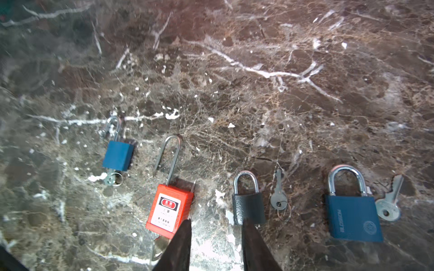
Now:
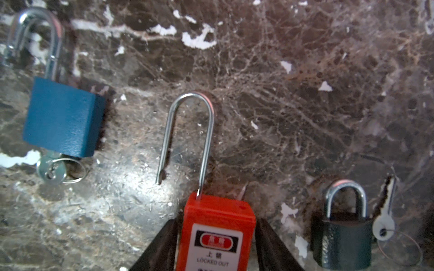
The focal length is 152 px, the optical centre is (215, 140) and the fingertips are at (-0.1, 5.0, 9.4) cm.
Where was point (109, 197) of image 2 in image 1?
[131, 192]
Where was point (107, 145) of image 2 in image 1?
[133, 167]
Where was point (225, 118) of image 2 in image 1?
[184, 147]
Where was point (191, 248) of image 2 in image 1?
[156, 206]
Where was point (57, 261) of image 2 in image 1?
[105, 229]
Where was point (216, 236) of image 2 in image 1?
[169, 200]
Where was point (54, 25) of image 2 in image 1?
[118, 120]
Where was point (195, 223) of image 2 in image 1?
[160, 193]
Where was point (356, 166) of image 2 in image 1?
[255, 164]
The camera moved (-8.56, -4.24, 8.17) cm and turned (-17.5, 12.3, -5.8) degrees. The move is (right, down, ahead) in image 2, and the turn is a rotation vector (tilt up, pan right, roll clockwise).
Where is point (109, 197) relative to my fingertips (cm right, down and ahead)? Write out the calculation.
Same point in image 1: (131, 192)
Lens distortion: small
Corrected for the turn = (131, 192) rotated by (17.5, -12.3, 5.8) degrees = (85, 137)
Shift in y = 137 - 197 = -60 px
Pixels from centre = 137 - 140 = -3 px
Depth = (focal length × move down - pixels from centre × move ahead) / shift = (152 × (-4.24) - (-3) × 8.17) / (-60) = (-644.48 - (-24.51)) / (-60) = -619.97 / (-60) = 10.3 cm
Right of the camera ≈ -7.2 cm
Down from the camera ≈ 3.6 cm
From the fingertips = (right, down, depth) - fingertips = (-7.2, 3.6, 10.3) - (-0.1, 5.0, 9.4) = (-7.1, -1.4, 0.9) cm
If I closed now, would that point be between the fingertips? no
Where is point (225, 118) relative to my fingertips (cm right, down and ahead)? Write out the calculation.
Same point in image 1: (184, 147)
Lens distortion: small
Corrected for the turn = (184, 147) rotated by (17.5, -12.3, 5.8) degrees = (148, 93)
Shift in x = 148 - 225 = -77 px
Pixels from centre = 148 - 215 = -67 px
Depth = (focal length × move right - pixels from centre × move ahead) / shift = (152 × (-8.56) - (-67) × 8.17) / (-77) = (-1301.12 - (-547.39)) / (-77) = -753.73 / (-77) = 9.8 cm
Right of the camera = (x - centre x) × depth / focal length = (225 - 215) × 9.8 / 152 = 0.6 cm
Down from the camera = (y - centre y) × depth / focal length = (118 - 140) × 9.8 / 152 = -1.4 cm
From the fingertips = (right, down, depth) - fingertips = (0.6, -1.4, 9.8) - (-0.1, 5.0, 9.4) = (0.7, -6.4, 0.4) cm
If I closed now, would that point be between the fingertips? no
